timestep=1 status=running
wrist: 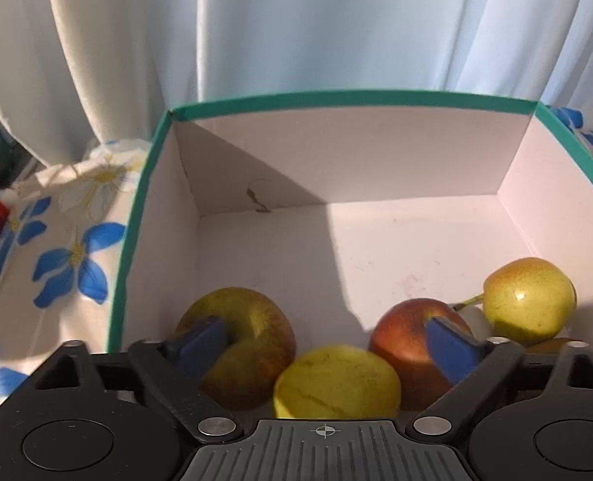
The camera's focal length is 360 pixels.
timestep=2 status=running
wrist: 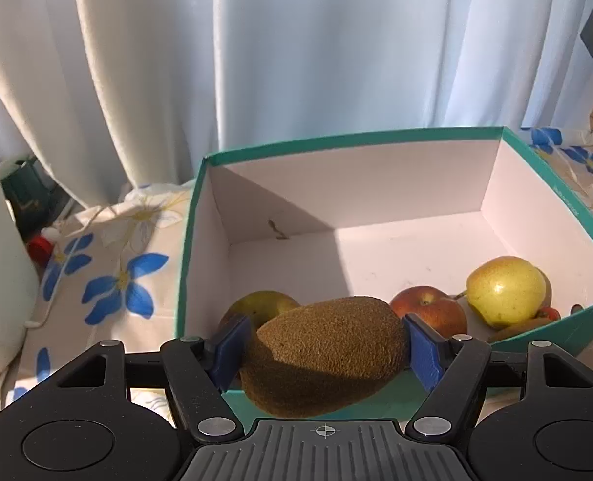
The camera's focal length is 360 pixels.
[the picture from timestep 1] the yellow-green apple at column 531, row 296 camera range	7.5 inches
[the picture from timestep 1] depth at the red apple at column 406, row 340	7.1 inches
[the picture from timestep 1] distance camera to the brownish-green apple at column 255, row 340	6.9 inches
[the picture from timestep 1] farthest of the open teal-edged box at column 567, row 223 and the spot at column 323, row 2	the spot at column 323, row 2
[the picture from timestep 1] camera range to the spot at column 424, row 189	11.8 inches
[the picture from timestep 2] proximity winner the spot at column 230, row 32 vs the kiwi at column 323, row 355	the kiwi at column 323, row 355
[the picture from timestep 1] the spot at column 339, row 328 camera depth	9.3 inches
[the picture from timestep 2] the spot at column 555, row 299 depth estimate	10.0 inches
